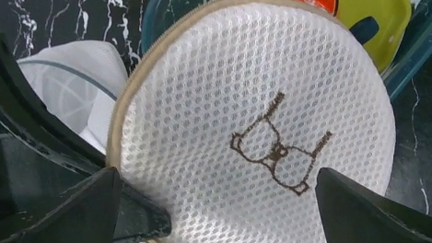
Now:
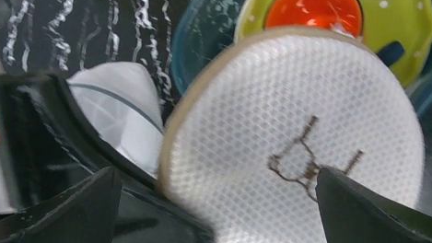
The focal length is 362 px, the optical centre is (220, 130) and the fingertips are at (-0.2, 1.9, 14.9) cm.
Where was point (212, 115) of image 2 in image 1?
[168, 86]
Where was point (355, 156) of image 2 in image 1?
[324, 137]
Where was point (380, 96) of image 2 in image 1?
[353, 74]
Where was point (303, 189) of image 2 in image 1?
[268, 171]
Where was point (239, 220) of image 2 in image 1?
[198, 203]
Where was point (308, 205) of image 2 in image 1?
[273, 189]
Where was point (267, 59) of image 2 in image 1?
[231, 28]
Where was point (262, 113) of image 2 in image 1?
[225, 87]
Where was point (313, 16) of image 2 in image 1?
out of view
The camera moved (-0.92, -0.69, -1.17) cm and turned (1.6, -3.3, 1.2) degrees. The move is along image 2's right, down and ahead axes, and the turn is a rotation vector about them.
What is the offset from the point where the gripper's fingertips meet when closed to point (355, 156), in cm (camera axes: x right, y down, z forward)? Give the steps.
Same point in image 1: (324, 137)
Lens distortion: small
Without the rotation = (324, 137) rotated by (-1.6, 3.3, -1.2) degrees = (347, 145)
Shift in y = 145 − 156 = -11 px
Pixels from centre = 145 − 130 = 15 px
Depth = (focal length × move down − pixels from centre × move ahead) ÷ shift = (362 × (-0.69) − 15 × (-1.17)) ÷ (-11) = (-249.78 − (-17.55)) ÷ (-11) = -232.23 ÷ (-11) = 21.1 cm
Right of the camera = (x − centre x) × depth ÷ focal length = (355 − 220) × 21.1 ÷ 362 = 7.9 cm
Down from the camera = (y − centre y) × depth ÷ focal length = (156 − 130) × 21.1 ÷ 362 = 1.5 cm
Offset = (right, down, depth) − fingertips = (7.9, 1.5, 21.1) − (-0.2, 1.9, 14.9) = (8.1, -0.4, 6.2) cm
If I closed now, would that point be between the fingertips? no
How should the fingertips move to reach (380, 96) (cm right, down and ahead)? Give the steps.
Same point in image 1: (353, 74)
Lens distortion: small
Without the rotation = (353, 74) rotated by (-1.6, 3.3, -1.2) degrees = (375, 80)
Shift in y = 80 − 96 = -16 px
Pixels from centre = 80 − 130 = -50 px
Depth = (focal length × move down − pixels from centre × move ahead) ÷ shift = (362 × (-0.69) − (-50) × (-1.17)) ÷ (-16) = (-249.78 − 58.5) ÷ (-16) = -308.28 ÷ (-16) = 19.3 cm
Right of the camera = (x − centre x) × depth ÷ focal length = (380 − 220) × 19.3 ÷ 362 = 8.5 cm
Down from the camera = (y − centre y) × depth ÷ focal length = (96 − 130) × 19.3 ÷ 362 = -1.8 cm
Offset = (right, down, depth) − fingertips = (8.5, -1.8, 19.3) − (-0.2, 1.9, 14.9) = (8.7, -3.7, 4.4) cm
If I closed now, would that point be between the fingertips? no
